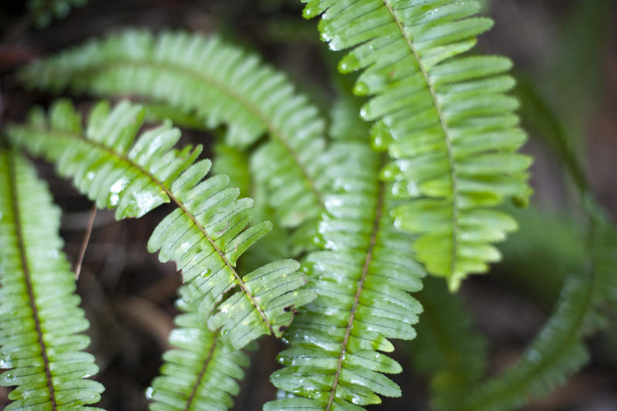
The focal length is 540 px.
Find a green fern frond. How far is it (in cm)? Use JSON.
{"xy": [182, 229], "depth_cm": 28.7}
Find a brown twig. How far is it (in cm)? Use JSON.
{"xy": [85, 242], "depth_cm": 33.3}
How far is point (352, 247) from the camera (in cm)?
31.5
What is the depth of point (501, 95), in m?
0.29
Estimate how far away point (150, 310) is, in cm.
45.3
